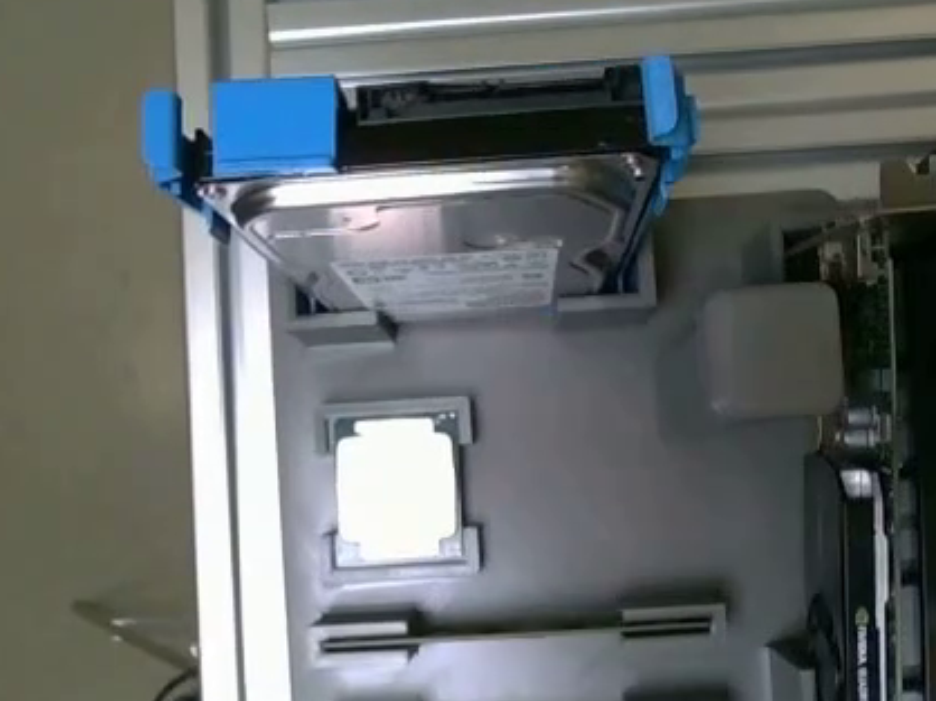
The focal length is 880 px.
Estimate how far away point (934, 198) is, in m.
0.198
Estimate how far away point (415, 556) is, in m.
0.318
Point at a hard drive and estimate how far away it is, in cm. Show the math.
Pixel: (417, 198)
Endpoints: (196, 207), (672, 182)
Apparent size = √((672 − 196)² + (207 − 182)²) = 477 px
Physical size ≈ 11.0 cm
Depth = focal length × physical size / apparent size = 880 × 11.0 / 477 = 20.3 cm
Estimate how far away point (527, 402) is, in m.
0.329
